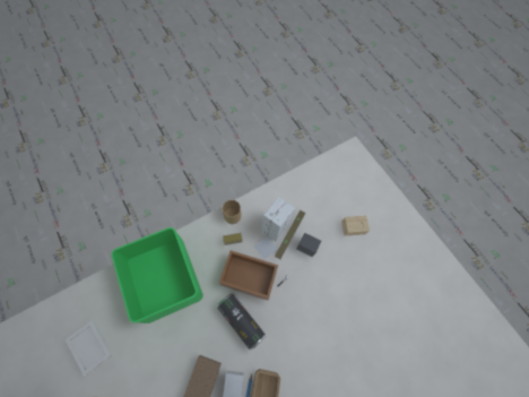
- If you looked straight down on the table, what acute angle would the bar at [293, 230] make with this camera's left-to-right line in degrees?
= 61
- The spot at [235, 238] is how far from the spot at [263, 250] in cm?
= 8.7
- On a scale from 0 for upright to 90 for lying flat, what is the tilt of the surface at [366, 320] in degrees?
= 90
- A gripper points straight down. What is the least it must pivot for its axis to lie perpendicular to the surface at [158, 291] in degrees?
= 0
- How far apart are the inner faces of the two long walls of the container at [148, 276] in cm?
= 15.3
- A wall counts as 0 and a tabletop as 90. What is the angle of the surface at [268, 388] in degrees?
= 89
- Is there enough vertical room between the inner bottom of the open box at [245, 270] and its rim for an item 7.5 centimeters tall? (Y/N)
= N
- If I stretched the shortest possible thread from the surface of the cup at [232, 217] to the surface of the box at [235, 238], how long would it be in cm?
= 3.6
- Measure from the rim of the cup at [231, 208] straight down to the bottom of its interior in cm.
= 5.7
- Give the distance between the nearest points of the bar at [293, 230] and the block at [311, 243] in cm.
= 2.2
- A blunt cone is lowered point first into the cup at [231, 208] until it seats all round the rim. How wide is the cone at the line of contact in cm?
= 4.8
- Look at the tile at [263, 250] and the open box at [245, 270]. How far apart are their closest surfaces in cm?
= 1.5
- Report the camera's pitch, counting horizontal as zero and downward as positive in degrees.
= 67
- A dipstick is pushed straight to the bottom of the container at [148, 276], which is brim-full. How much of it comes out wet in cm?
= 10.0
